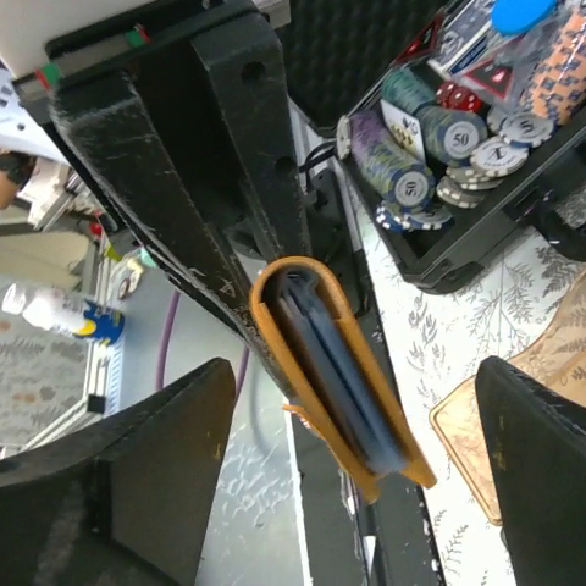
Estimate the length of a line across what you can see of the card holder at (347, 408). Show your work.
Physical size: about 7.0 cm
Edge pixels: (271, 265), (379, 478)
Apparent size = sqrt((379 - 271)^2 + (478 - 265)^2) = 239 px
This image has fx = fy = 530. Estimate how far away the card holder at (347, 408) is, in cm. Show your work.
Distance from the camera = focal length * physical size / apparent size = 530 * 7.0 / 239 = 15.5 cm
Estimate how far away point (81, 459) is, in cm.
7.5
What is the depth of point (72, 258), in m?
2.84
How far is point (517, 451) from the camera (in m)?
0.11
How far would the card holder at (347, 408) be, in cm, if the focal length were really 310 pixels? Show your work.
Distance from the camera = focal length * physical size / apparent size = 310 * 7.0 / 239 = 9.1 cm
